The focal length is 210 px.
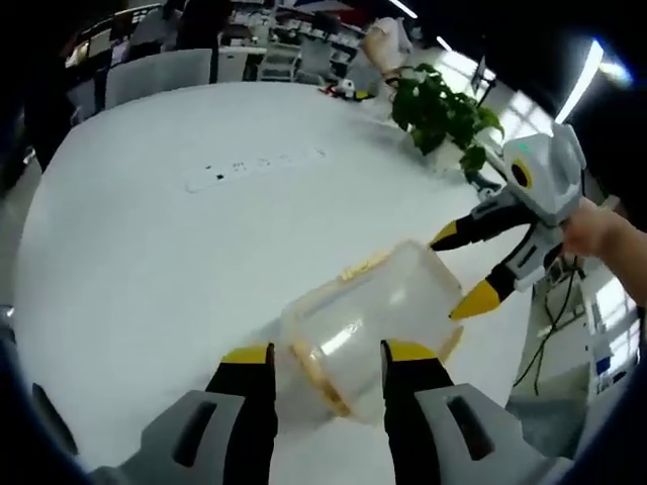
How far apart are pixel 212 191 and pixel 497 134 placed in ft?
14.737

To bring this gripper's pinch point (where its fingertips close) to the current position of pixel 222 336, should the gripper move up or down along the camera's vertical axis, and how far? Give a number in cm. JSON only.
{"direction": "down", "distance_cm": 3.7}

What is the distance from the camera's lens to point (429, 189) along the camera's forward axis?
1.560 feet

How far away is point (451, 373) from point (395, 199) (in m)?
0.314

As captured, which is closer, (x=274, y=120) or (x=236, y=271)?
(x=236, y=271)

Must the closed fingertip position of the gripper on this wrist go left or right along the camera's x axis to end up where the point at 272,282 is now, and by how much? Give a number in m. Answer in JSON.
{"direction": "left", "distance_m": 0.057}

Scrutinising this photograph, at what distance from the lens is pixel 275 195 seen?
11.58 inches

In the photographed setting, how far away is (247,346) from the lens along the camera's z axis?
17.2 centimetres

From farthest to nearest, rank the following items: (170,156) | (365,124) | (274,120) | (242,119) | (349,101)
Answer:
(349,101), (365,124), (274,120), (242,119), (170,156)

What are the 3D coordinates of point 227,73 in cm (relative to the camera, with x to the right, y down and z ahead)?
(-109.4, -184.1, 157.6)

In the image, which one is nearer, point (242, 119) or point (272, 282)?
point (272, 282)

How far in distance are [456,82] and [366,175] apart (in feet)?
14.727

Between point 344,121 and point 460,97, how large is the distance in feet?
1.184

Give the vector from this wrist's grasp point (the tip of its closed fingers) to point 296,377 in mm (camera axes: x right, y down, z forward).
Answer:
(-27, 73, 45)

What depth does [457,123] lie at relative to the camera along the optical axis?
0.428 metres

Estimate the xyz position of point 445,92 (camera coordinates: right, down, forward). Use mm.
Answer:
(314, -408, 408)

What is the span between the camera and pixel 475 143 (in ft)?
1.542

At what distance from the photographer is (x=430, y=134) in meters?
0.482

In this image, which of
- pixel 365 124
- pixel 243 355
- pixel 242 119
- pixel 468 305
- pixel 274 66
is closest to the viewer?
pixel 243 355

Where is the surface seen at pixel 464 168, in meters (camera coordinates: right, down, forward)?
(0.423, -0.234, 0.544)

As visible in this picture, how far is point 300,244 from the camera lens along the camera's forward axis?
26.0cm

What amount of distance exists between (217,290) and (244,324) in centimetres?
4.4

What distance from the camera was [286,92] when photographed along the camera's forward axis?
61.3 centimetres

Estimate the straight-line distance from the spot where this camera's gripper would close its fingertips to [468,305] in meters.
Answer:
0.128

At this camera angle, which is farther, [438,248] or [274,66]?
[274,66]

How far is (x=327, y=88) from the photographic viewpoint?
78.1 centimetres

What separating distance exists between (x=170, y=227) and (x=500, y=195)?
387 millimetres
